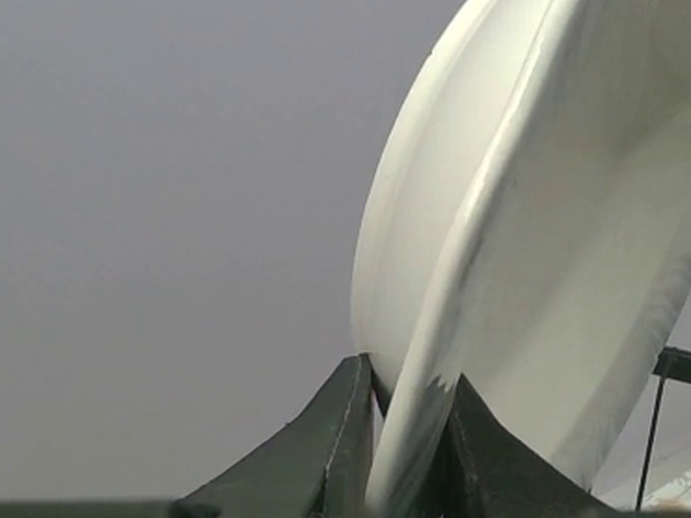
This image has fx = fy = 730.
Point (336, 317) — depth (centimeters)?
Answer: 38 centimeters
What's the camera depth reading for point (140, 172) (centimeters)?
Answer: 31 centimeters
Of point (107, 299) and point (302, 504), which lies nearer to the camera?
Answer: Point (302, 504)
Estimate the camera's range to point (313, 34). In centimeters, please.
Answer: 32 centimeters
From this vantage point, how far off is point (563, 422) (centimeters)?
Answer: 22 centimeters
